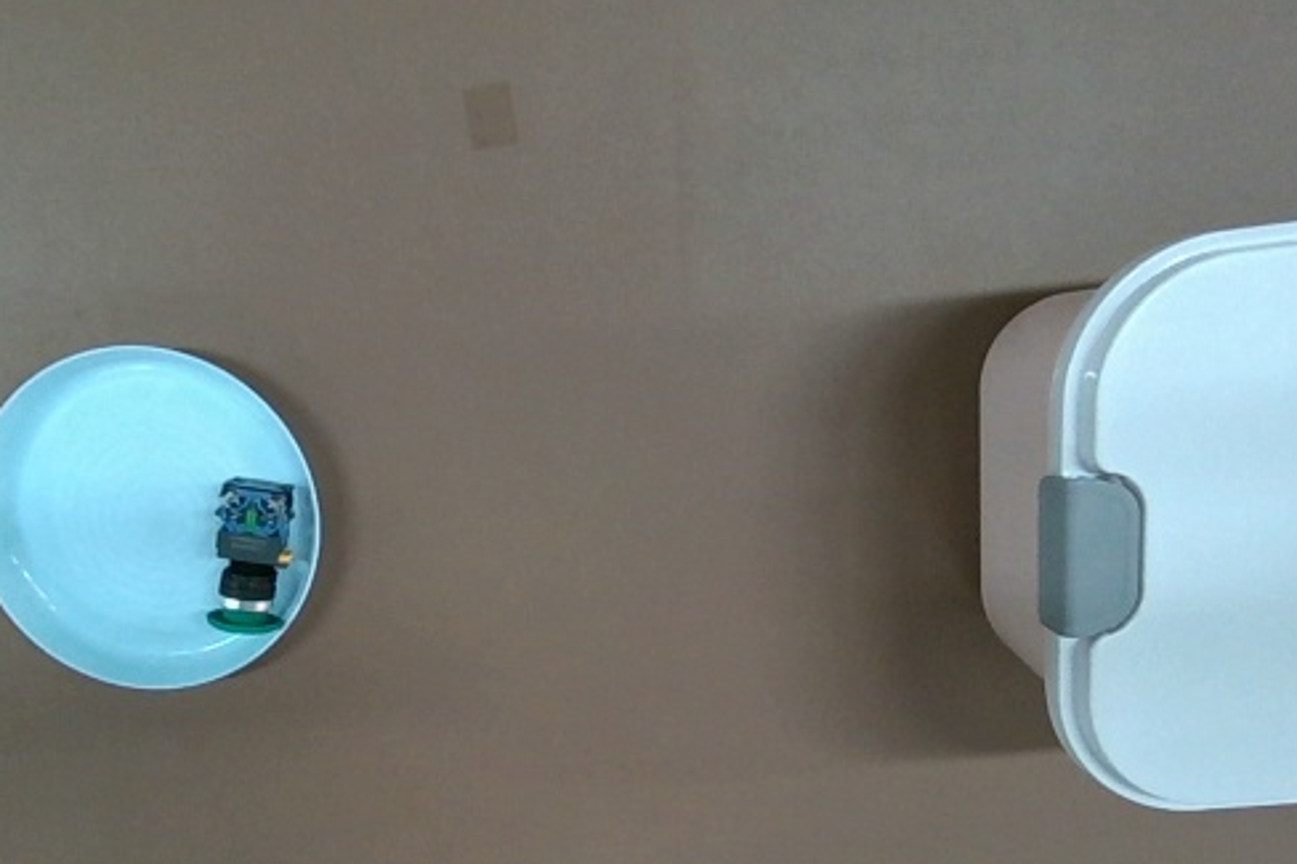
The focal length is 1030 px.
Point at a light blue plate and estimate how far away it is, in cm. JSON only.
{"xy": [110, 453], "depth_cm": 54.7}
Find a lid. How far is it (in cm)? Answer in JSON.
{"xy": [1197, 591], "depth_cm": 40.2}
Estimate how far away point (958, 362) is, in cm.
53.6
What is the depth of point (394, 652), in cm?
57.1
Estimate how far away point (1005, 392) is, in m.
0.474
